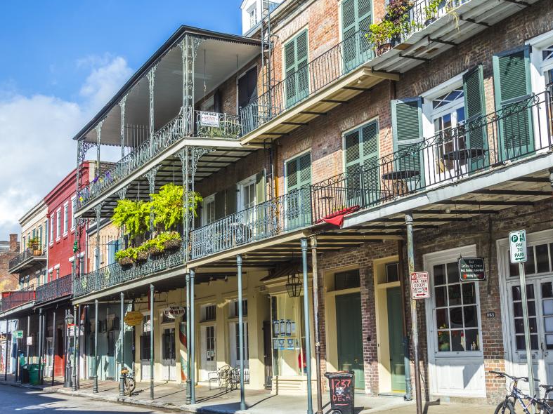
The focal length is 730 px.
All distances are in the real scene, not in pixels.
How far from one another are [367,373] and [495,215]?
202 inches

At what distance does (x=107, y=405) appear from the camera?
64.6 ft

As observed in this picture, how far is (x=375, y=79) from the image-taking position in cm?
1540

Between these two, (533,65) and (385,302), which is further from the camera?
(385,302)

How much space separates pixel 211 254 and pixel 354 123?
16.1 ft

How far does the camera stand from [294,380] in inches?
724

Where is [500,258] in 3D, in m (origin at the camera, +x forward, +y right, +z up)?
(13.02, 3.98, -0.92)

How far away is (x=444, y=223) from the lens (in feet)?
46.0

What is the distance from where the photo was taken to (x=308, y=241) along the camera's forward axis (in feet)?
50.1

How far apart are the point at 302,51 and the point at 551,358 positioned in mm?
10211

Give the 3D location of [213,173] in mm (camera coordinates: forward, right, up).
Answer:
(23640, -2026, 1081)

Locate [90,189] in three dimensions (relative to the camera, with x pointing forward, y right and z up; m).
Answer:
(28.95, -7.37, 0.71)

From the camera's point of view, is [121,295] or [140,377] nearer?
[121,295]

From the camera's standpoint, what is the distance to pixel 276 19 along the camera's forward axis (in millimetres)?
20256

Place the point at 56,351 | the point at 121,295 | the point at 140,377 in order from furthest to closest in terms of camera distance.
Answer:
the point at 56,351 > the point at 140,377 > the point at 121,295

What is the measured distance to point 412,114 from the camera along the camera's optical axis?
1464 centimetres

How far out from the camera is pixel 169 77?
74.7ft

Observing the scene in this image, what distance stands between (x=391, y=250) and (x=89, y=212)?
54.3ft

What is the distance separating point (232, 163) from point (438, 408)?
36.5 feet

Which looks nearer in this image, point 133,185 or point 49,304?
point 133,185

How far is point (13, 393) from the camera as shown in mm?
27388

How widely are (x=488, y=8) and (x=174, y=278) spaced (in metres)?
13.4

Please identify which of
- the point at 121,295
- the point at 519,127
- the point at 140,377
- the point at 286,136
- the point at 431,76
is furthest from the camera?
the point at 140,377
